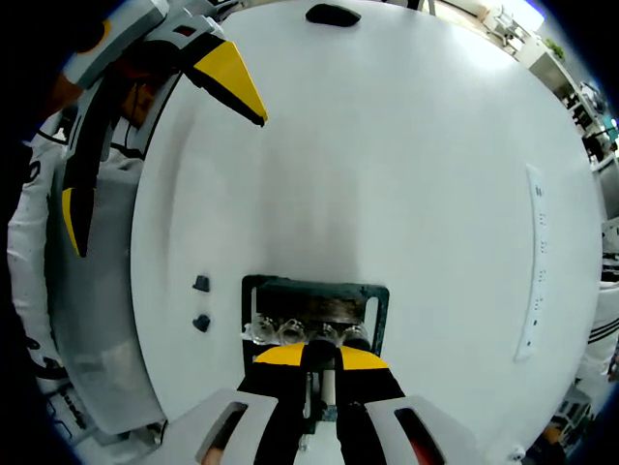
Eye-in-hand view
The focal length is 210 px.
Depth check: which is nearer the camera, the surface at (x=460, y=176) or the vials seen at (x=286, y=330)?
I'd say the vials seen at (x=286, y=330).

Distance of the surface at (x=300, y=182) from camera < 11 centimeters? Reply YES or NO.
NO

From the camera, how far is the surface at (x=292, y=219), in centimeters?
Its depth is about 18.8 centimeters.

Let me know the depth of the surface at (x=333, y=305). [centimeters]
Its depth is about 14.1 centimeters.

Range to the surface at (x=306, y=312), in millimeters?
Around 142 millimeters.

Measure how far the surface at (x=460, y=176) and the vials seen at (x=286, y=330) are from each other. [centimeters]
It comes to 23.1 centimeters.

